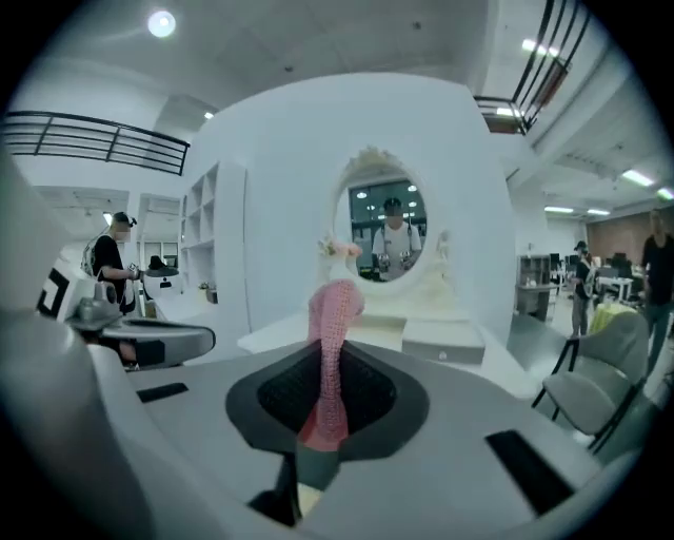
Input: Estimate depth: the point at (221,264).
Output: 100.8 cm
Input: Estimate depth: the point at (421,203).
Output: 64.3 cm
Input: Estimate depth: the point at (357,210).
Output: 79.6 cm
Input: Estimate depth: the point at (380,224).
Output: 75.5 cm
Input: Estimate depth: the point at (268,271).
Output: 103.0 cm
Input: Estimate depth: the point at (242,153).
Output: 116.0 cm
